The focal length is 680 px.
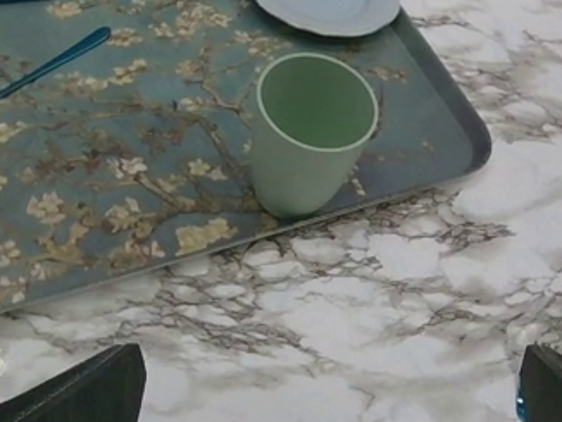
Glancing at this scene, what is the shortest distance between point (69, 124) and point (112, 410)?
0.424 m

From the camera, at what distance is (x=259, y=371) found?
17.32 inches

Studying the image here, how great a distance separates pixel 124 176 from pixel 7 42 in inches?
6.19

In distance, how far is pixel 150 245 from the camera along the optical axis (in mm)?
479

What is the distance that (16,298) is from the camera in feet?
1.458

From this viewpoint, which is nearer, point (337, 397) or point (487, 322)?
point (337, 397)

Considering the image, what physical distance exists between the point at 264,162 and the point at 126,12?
9.32 inches

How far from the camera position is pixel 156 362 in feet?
1.426

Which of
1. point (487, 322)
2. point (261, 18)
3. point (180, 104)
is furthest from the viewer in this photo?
point (261, 18)

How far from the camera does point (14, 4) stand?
23.30 inches

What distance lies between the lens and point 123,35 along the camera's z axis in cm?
59.0

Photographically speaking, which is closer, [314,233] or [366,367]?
[366,367]

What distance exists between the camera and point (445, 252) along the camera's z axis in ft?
1.692

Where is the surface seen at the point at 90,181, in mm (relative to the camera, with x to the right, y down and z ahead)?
(-133, -19, 501)

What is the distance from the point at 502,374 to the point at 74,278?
0.301m

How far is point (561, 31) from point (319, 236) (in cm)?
39.1

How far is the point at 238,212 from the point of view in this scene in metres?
0.503

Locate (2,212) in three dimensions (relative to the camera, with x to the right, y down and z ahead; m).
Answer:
(-0.185, 0.003, 0.477)

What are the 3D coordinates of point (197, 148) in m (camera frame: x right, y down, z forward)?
(-0.062, -0.046, 0.531)

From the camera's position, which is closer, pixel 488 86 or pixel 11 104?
pixel 11 104

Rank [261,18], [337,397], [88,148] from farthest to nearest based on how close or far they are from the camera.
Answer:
1. [261,18]
2. [88,148]
3. [337,397]

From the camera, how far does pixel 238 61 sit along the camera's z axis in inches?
23.27

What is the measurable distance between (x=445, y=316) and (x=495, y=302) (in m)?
0.045
